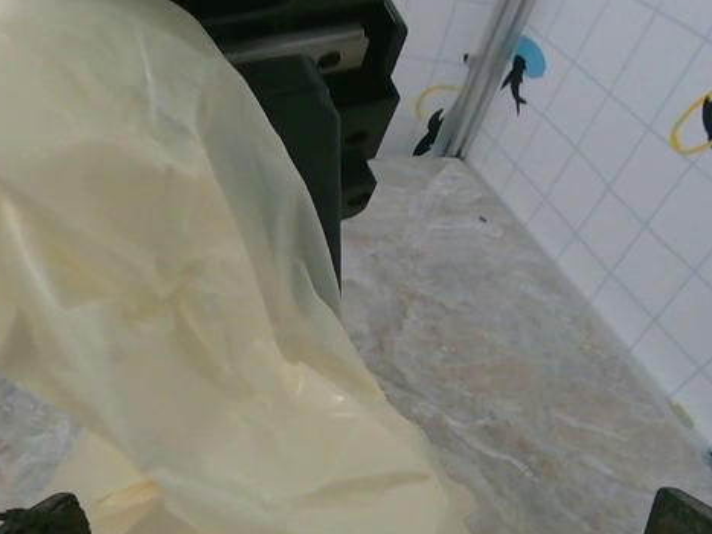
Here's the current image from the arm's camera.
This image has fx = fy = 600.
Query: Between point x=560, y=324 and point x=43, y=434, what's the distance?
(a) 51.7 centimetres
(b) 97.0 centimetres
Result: a
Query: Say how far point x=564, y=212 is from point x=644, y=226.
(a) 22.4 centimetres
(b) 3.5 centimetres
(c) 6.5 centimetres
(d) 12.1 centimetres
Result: d
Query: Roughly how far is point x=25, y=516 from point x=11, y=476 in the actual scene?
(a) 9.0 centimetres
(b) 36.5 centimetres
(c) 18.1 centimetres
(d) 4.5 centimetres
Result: b
